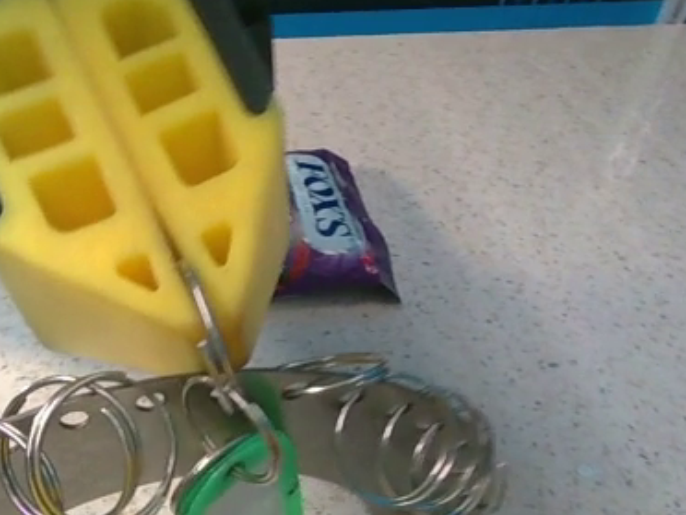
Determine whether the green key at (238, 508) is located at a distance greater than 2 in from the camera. Yes.
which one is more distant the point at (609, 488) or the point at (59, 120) The point at (609, 488).
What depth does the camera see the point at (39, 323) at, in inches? About 4.4 in.
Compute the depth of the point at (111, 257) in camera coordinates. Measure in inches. About 3.9 in.
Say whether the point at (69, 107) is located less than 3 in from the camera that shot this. No.
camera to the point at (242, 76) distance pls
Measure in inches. About 4.4 in.
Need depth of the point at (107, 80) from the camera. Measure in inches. About 4.2 in.
